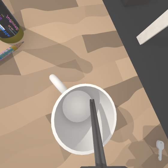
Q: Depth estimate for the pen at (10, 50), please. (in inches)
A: about 5.9 in
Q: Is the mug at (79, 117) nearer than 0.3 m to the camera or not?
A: yes
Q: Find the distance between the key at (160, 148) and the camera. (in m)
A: about 0.185 m
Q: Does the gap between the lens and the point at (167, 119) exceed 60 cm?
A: yes
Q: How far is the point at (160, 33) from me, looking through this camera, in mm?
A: about 1509 mm
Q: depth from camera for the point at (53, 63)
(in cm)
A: about 16.9 cm
